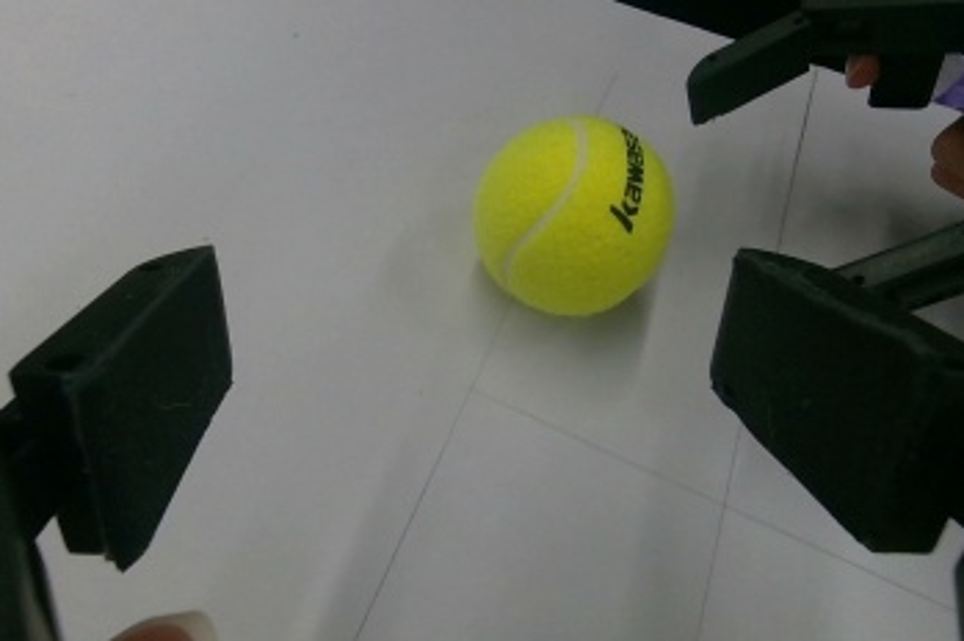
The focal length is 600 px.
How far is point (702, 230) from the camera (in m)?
0.255
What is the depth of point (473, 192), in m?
0.253
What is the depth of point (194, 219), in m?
0.233
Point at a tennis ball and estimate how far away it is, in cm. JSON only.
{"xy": [573, 200], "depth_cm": 17.6}
